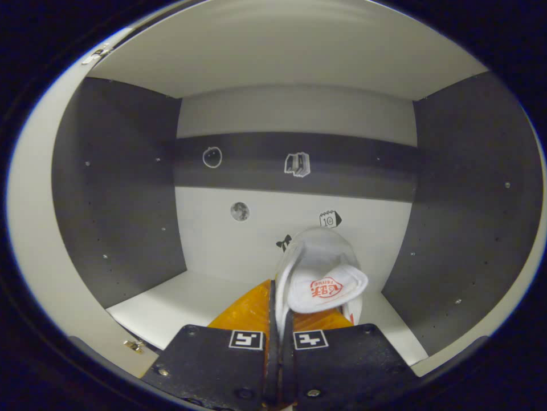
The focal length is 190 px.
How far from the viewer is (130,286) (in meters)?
0.216

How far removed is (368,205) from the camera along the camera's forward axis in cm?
30.0

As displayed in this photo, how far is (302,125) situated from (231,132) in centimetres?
13.5

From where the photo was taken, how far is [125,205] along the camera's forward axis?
227 mm

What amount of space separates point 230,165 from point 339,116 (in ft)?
0.740

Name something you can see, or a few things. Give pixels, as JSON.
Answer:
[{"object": "white shoe", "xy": [323, 274]}]

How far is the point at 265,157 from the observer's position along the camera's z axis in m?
0.317

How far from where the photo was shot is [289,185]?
32.0cm

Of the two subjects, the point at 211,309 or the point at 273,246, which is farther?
the point at 273,246

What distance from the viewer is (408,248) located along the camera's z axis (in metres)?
0.266

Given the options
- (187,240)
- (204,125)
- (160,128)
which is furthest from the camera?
(187,240)

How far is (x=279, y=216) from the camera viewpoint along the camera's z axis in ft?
1.101

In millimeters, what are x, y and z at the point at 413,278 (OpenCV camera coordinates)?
(239, 139, 221)

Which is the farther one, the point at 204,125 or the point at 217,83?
the point at 204,125

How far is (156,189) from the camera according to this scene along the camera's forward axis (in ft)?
0.999

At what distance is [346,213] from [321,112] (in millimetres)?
210

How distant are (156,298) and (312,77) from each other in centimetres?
53.6

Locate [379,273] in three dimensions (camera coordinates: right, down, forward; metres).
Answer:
(0.230, 0.166, 0.322)
